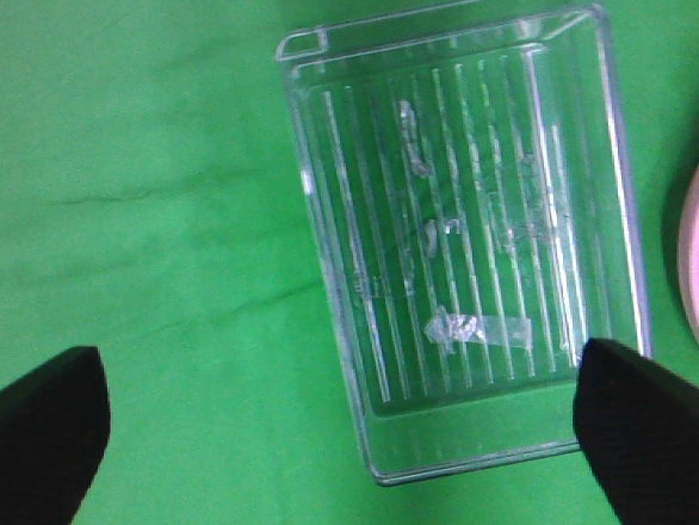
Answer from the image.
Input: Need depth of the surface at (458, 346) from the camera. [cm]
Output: roughly 31.0 centimeters
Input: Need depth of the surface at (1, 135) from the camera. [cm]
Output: roughly 27.6 centimeters
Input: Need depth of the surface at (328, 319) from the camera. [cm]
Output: roughly 30.4 centimeters
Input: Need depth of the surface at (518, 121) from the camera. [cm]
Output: roughly 28.8 centimeters
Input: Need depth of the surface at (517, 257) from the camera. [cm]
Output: roughly 30.3 centimeters
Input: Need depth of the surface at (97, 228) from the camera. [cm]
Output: roughly 28.8 centimeters
